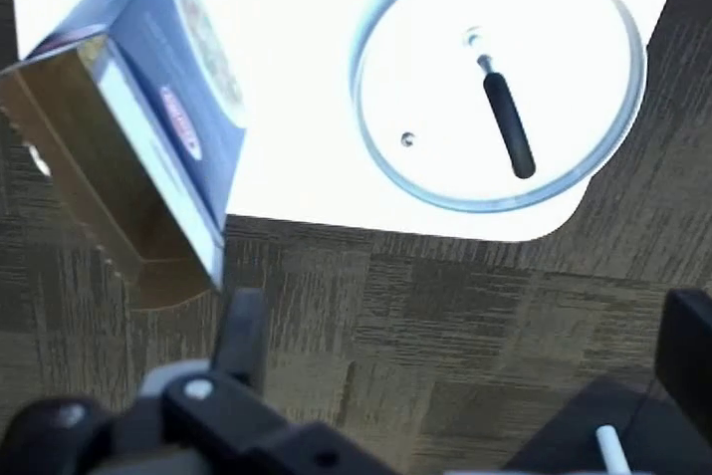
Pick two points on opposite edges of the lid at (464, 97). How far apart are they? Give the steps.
Real size ≈ 16.1 cm
Endpoints: (367, 147), (630, 15)
Size in the image = √((630 - 367)² + (147 - 15)²) = 294 px
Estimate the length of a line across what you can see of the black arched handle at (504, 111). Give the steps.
Real size ≈ 5.5 cm
Endpoints: (490, 72), (528, 176)
Size in the image = √((528 - 490)² + (176 - 72)²) = 111 px
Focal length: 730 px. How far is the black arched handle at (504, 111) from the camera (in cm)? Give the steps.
Depth = focal length × real size / size in the image = 730 × 5.5 / 111 = 36.2 cm
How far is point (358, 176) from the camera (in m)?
0.462
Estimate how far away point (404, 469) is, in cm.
160.5
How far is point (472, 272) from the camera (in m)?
1.284
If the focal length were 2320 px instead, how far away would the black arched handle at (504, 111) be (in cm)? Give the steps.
Depth = focal length × real size / size in the image = 2320 × 5.5 / 111 = 115.0 cm
